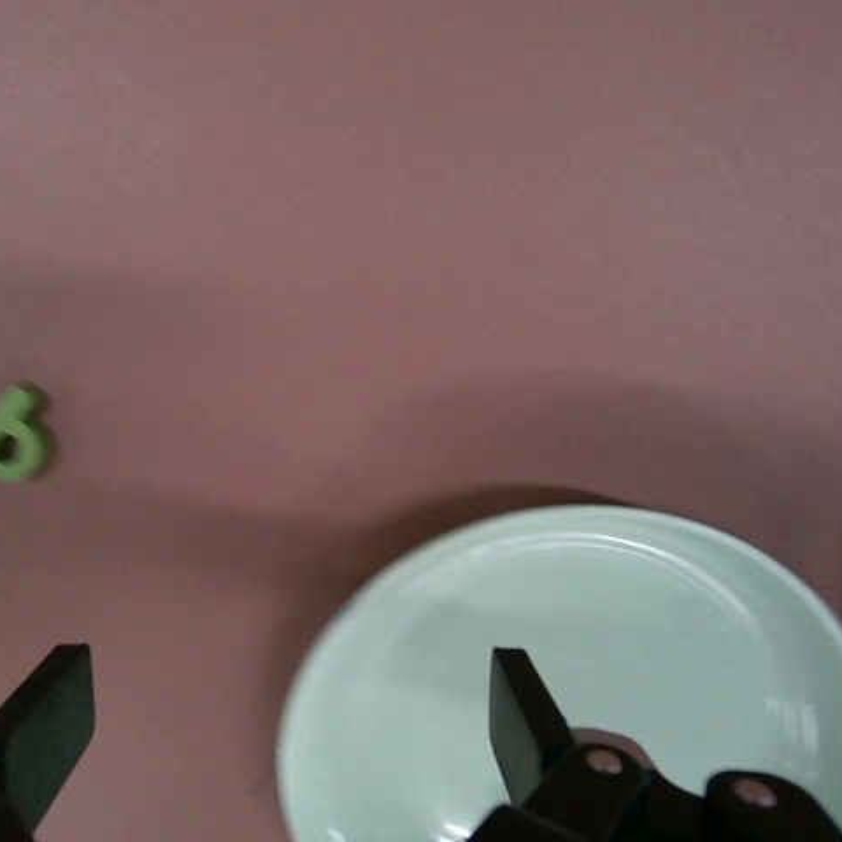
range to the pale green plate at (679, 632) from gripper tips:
15.3 centimeters
